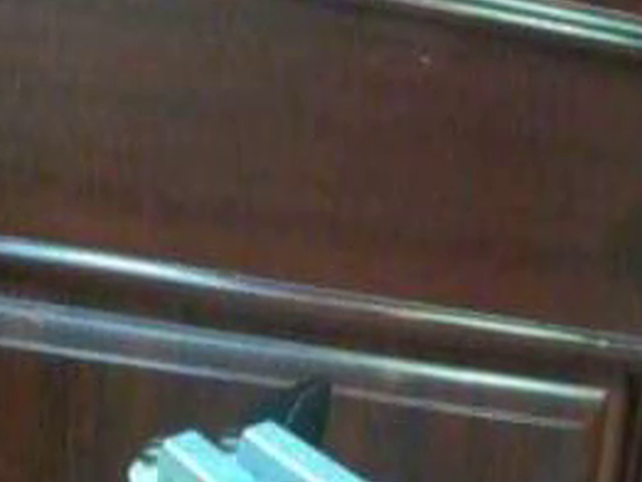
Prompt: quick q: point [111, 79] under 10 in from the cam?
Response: no

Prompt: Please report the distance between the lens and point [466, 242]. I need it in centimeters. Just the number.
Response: 47.8

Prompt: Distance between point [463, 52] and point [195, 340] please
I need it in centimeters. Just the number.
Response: 20.2

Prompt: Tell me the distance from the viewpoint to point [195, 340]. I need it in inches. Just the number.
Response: 19.9

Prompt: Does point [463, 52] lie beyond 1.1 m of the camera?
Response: no

